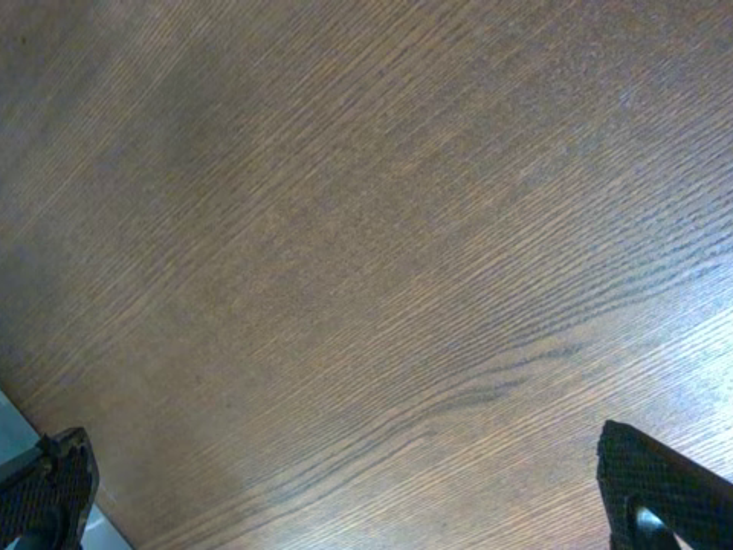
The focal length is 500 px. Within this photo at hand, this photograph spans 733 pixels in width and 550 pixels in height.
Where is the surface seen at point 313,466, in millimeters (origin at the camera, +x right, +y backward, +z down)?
(-35, -326, 127)

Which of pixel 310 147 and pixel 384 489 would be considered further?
pixel 384 489

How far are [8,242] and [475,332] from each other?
33.5 centimetres

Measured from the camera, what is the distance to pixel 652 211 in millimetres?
260

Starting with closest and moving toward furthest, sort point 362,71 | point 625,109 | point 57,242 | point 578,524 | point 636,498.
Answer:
1. point 636,498
2. point 625,109
3. point 362,71
4. point 578,524
5. point 57,242

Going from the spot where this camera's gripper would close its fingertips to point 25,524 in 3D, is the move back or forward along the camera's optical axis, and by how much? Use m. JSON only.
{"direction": "back", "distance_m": 0.020}

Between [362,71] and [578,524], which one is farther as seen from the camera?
[578,524]

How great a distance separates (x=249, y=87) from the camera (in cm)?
28.9

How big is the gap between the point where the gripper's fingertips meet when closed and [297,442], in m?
0.247

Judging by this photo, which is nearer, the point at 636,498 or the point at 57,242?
the point at 636,498

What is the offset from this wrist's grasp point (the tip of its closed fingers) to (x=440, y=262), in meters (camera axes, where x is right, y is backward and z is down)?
(0.048, -0.191, -0.042)

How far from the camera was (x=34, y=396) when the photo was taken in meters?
0.366

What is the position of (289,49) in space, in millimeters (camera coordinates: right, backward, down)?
(-45, -281, -129)

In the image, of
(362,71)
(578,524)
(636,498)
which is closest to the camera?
(636,498)

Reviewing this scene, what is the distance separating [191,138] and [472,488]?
0.908 ft

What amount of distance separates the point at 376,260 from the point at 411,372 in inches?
2.78

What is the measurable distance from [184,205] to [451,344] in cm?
18.8

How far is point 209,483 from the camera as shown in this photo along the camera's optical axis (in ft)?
1.136

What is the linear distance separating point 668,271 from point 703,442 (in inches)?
3.76

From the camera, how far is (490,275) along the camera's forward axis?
0.282 meters

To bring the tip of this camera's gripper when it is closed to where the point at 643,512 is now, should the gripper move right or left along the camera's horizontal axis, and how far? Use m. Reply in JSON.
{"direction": "right", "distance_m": 0.051}

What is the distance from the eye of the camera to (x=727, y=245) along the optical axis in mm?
257

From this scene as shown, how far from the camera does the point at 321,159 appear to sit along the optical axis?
0.947 feet

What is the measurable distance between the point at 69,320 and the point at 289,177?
0.200 m

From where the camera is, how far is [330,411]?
1.039ft

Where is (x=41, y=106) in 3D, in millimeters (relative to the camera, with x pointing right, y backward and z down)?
(-221, -319, -115)

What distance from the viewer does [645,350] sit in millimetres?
273
